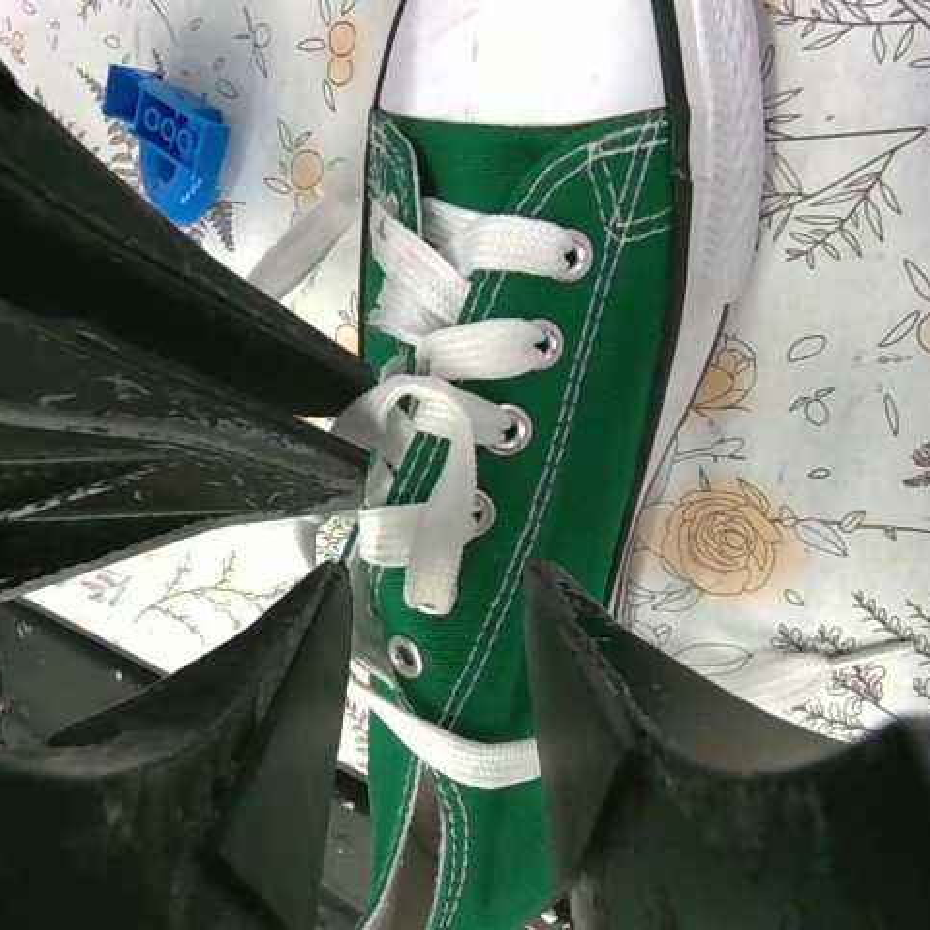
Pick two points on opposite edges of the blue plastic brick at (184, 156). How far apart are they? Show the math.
Real size ≈ 4.4 cm
Edges: (140, 71), (210, 205)
Size in pixels = √((210 - 140)² + (205 - 71)²) = 151 px
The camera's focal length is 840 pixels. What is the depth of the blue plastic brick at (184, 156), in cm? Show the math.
Depth = focal length × real size / size in pixels = 840 × 4.4 / 151 = 24.5 cm
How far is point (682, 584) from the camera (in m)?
0.207
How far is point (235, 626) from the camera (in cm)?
31.4
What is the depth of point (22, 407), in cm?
11.0
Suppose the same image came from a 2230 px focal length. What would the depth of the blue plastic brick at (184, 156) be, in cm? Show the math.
Depth = focal length × real size / size in pixels = 2230 × 4.4 / 151 = 65.0 cm
